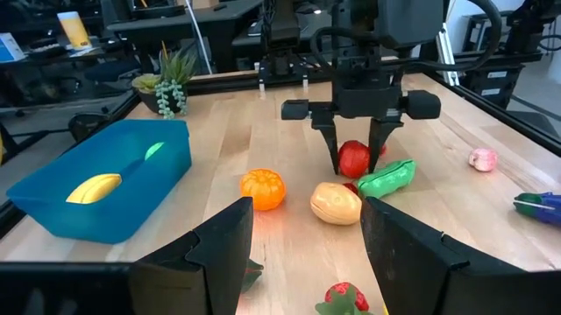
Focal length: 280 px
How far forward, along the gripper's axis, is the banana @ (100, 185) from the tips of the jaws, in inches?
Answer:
8.5in
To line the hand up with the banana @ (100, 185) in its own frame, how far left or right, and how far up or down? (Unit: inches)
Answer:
left 9.2in, down 3.6in
